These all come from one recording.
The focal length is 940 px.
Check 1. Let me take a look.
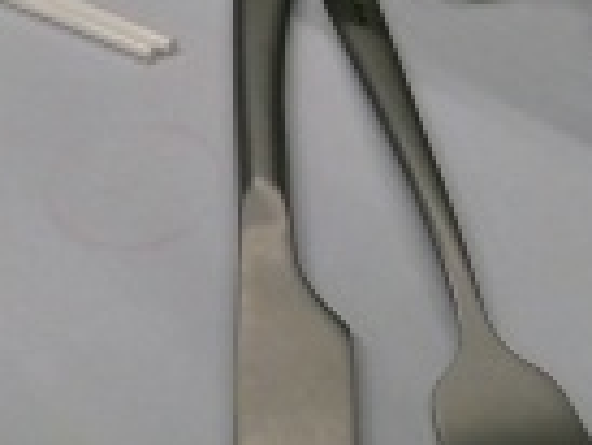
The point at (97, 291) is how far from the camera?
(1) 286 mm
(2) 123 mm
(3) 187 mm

3

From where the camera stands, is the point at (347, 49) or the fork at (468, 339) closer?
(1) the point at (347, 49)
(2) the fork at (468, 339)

2

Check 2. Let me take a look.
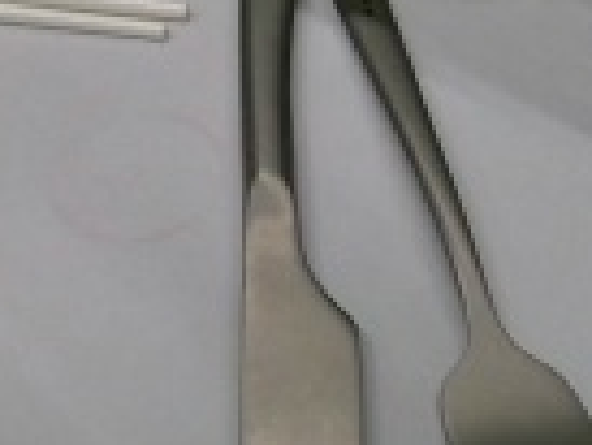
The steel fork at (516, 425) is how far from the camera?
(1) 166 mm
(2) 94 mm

1

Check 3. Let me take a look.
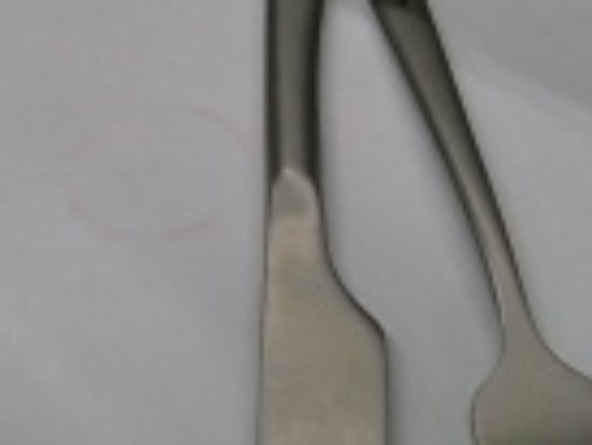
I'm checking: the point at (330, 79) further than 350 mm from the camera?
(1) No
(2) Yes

1

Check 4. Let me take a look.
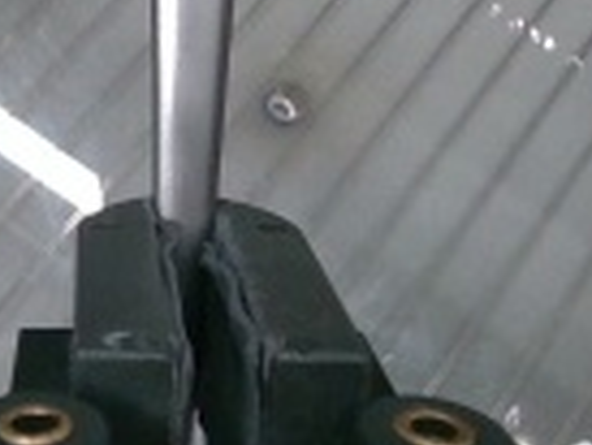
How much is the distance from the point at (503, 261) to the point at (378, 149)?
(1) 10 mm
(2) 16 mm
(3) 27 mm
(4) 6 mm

3

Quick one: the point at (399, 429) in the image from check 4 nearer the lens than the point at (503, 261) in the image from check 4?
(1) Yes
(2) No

1

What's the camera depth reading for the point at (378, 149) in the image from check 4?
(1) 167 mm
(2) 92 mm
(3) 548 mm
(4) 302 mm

1

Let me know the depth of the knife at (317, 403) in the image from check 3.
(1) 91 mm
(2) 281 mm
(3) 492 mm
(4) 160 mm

4

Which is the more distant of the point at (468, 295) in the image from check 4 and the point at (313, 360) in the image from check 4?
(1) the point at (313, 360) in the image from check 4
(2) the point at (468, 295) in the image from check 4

2

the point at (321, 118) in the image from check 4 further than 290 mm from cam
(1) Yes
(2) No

2

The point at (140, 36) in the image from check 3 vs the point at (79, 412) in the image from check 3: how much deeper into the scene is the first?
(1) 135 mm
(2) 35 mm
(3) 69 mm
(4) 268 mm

3

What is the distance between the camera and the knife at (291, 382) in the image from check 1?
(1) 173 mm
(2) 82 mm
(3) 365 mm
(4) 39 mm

1

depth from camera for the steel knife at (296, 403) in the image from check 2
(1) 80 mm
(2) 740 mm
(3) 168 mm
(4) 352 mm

3

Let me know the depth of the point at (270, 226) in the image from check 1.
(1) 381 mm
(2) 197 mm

2

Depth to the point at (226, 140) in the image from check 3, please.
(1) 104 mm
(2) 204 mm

2

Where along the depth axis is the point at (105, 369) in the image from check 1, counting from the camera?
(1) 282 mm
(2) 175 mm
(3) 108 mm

2

